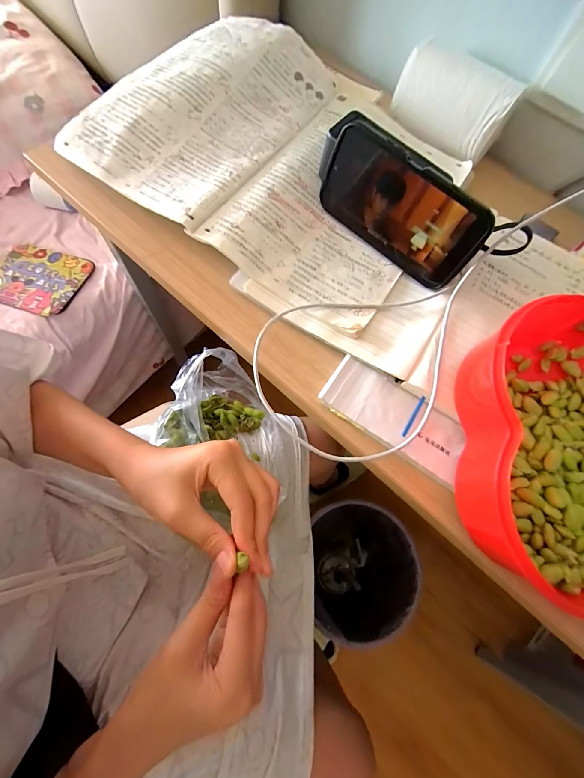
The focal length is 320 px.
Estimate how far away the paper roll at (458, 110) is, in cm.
37.7
